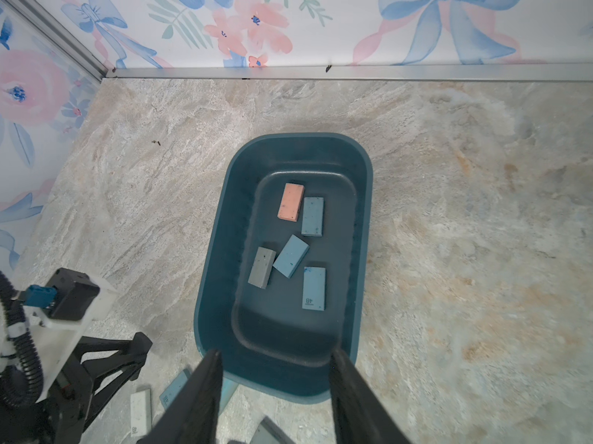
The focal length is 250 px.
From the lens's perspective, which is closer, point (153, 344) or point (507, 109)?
point (507, 109)

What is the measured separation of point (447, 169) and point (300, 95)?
0.221 m

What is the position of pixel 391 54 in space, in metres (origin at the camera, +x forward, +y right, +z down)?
(0.360, 0.131, -0.219)

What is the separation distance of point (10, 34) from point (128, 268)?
18.63 inches

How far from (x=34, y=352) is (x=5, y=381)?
35 millimetres

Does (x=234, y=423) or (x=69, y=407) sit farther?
(x=234, y=423)

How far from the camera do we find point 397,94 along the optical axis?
1.118 feet

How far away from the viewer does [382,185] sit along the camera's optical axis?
1.025ft

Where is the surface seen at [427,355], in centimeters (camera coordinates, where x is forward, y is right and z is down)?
(25.7, 12.7, 12.3)

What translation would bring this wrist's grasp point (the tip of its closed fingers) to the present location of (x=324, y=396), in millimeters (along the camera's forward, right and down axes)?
(113, 29, 84)

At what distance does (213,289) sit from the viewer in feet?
0.900

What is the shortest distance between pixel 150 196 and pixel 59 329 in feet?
0.811

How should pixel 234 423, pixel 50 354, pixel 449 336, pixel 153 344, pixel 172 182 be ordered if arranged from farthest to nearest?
1. pixel 172 182
2. pixel 153 344
3. pixel 234 423
4. pixel 449 336
5. pixel 50 354

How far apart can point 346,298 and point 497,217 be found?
174 mm

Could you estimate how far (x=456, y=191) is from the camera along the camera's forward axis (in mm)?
293

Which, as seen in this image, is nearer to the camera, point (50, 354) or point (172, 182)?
point (50, 354)

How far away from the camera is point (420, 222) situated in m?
0.292

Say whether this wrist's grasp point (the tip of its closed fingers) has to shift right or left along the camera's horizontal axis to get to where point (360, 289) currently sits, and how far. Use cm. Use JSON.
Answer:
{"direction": "right", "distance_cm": 6.2}

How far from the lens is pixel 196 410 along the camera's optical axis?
2.56 inches

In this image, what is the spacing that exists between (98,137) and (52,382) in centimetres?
44.3

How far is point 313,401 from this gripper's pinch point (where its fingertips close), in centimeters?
14.6

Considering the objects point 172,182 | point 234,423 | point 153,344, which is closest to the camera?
point 234,423

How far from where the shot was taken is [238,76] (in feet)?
1.412

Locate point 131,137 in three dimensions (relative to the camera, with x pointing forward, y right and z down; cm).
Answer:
(44.7, -31.3, -15.0)

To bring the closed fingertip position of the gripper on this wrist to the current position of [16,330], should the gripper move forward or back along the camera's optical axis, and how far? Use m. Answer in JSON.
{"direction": "forward", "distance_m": 0.066}

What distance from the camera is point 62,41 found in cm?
47.3

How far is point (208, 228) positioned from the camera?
1.161 feet
